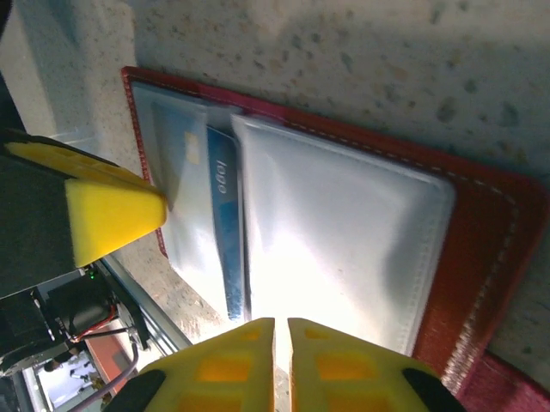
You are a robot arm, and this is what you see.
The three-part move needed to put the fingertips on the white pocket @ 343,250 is 15 millimeters to the right, 27 millimeters up and 2 millimeters forward.
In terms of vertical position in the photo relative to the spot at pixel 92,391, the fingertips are further up.
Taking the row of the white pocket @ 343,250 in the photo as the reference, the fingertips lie below it.
